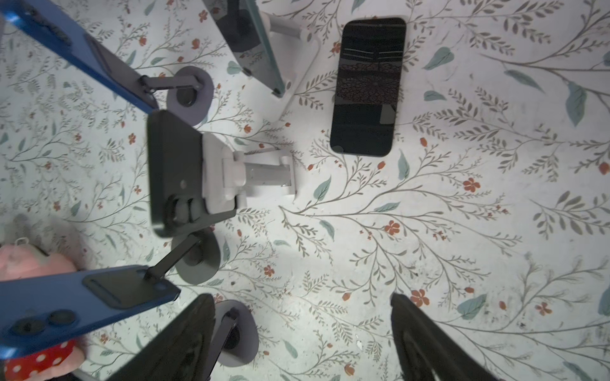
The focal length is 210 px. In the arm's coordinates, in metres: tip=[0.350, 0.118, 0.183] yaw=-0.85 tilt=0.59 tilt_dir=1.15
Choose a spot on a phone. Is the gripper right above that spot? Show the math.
Phone: pixel (369, 72)
Going straight down, the gripper lands at: (338, 237)
Error right in the picture ≈ 0.039 m
Error up in the picture ≈ 0.181 m
Picture right, in the arm's axes = (cos(yaw), sin(yaw)) = (cos(-0.85), sin(-0.85)) = (0.660, -0.751)
Picture up, in the arm's axes = (-sin(yaw), cos(yaw)) = (0.751, 0.660)
Move = error right × picture right + error up × picture up = 0.039 × (0.660, -0.751) + 0.181 × (0.751, 0.660) = (0.162, 0.090) m
Target = tip + move = (0.350, 0.118) + (0.162, 0.090) = (0.512, 0.208) m
Distance to move = √(0.162² + 0.090²) = 0.185 m
Lined up (within 0.02 m)? 0.185 ≥ 0.02, so no
